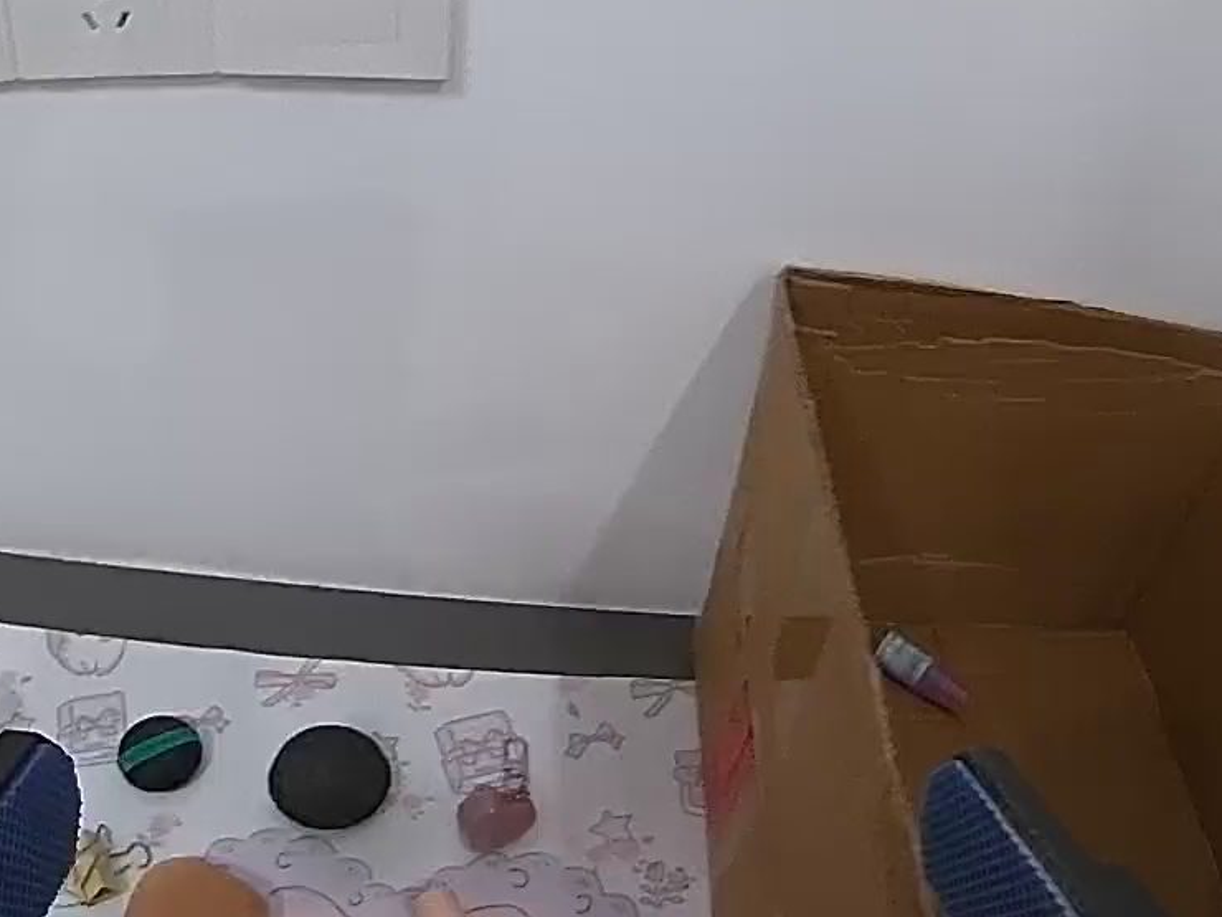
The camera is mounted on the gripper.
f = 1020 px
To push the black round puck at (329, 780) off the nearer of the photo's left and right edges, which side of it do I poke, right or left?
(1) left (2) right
(2)
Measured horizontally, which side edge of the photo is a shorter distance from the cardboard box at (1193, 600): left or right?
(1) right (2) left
(1)
